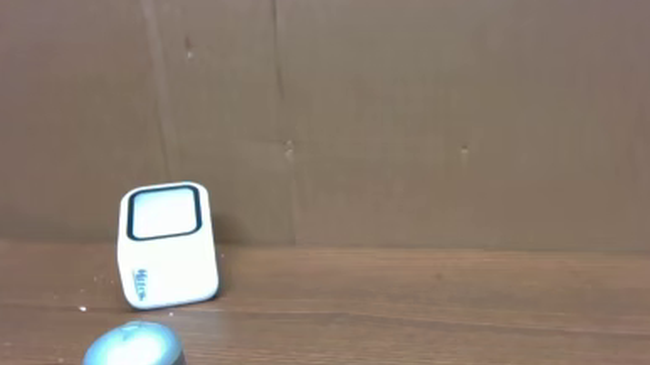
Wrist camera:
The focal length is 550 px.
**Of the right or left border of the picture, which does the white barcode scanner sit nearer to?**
left

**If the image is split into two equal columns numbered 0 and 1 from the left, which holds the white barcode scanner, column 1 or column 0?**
column 0

